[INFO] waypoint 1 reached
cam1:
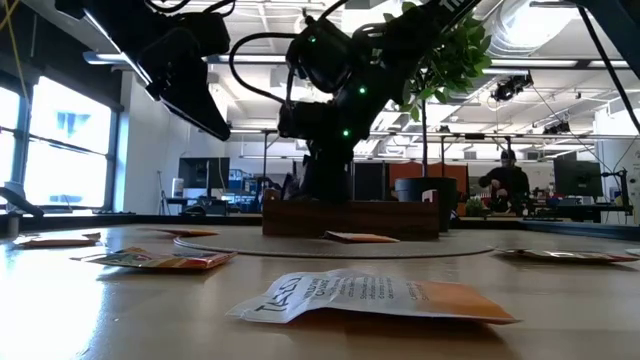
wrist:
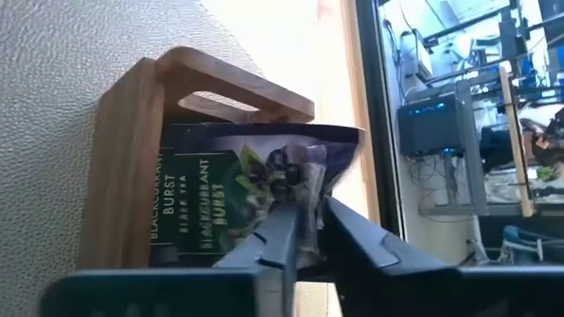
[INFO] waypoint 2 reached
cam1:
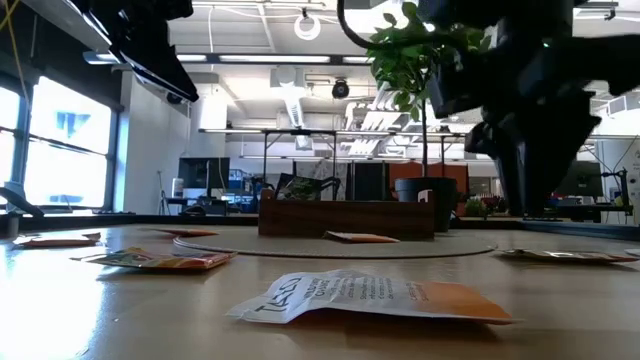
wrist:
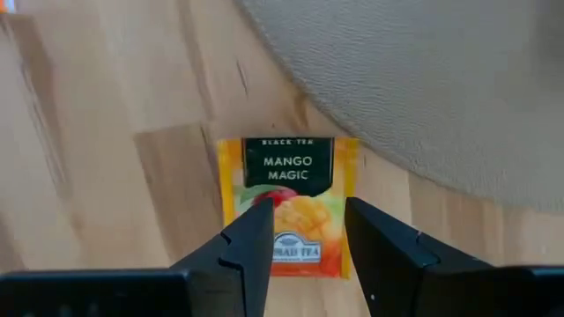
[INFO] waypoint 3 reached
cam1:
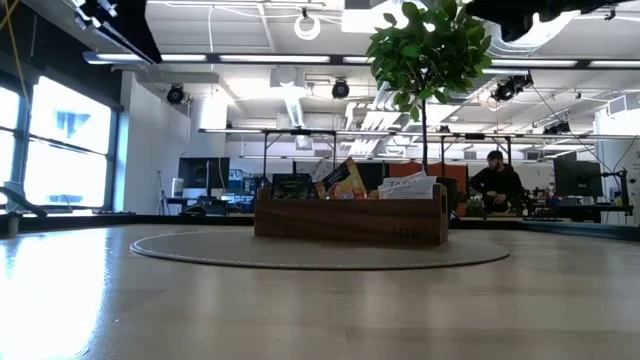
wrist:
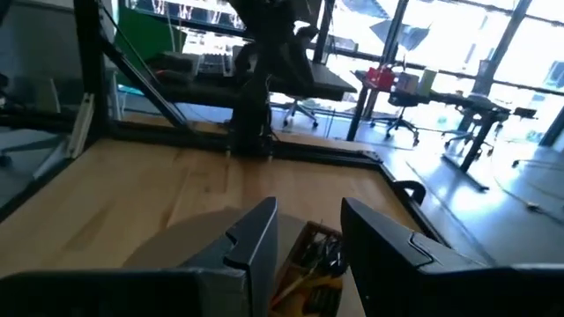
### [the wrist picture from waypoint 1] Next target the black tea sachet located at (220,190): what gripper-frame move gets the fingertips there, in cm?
left by 3.6, then up by 0.6, then forward by 0.2

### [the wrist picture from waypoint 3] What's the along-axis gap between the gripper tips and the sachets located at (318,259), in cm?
22.1

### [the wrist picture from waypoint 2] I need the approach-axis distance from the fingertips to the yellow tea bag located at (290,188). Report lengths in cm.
2.5

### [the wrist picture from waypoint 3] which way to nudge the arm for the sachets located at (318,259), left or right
right

